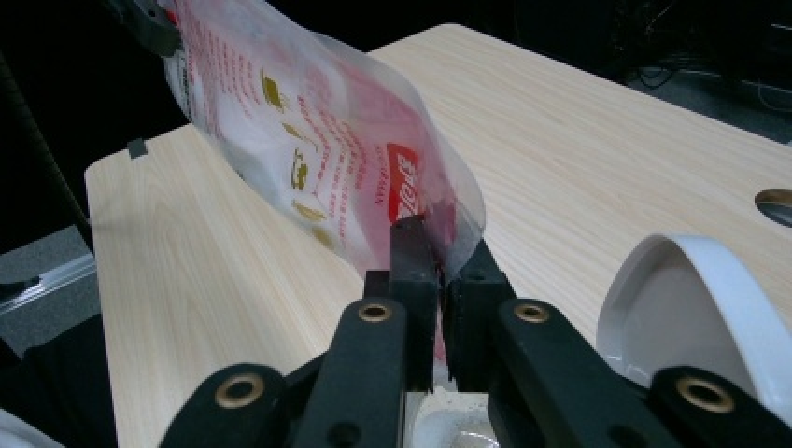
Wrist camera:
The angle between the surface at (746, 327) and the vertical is 82 degrees.
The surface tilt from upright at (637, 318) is 3 degrees.
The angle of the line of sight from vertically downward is 44 degrees.
